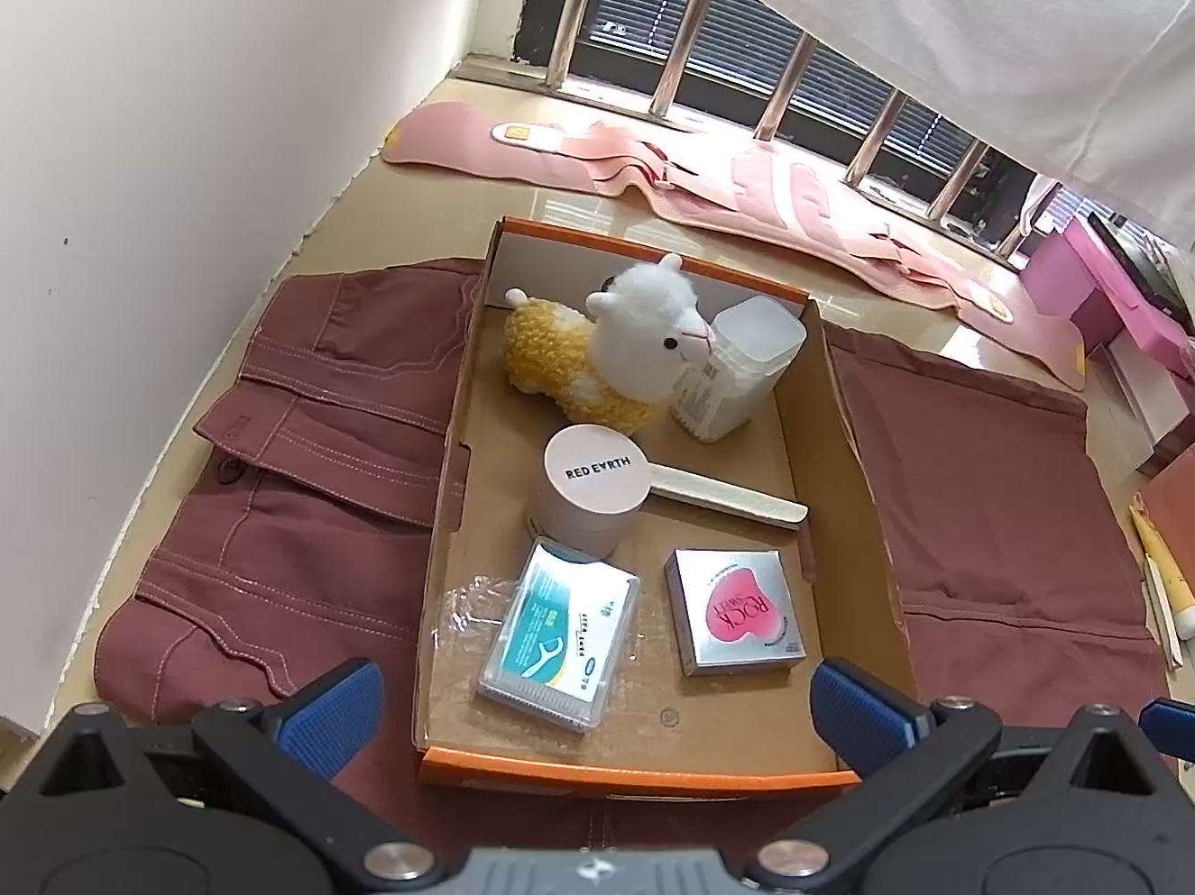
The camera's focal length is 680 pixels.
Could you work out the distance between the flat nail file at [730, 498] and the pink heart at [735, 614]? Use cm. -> 7.8 centimetres
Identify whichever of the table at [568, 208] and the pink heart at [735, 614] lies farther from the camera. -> the table
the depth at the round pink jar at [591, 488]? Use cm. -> 32.4 centimetres
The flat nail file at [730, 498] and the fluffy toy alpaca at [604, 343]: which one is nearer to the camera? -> the fluffy toy alpaca
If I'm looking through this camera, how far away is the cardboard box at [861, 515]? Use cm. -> 35.6 centimetres
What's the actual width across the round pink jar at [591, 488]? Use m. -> 0.050 metres
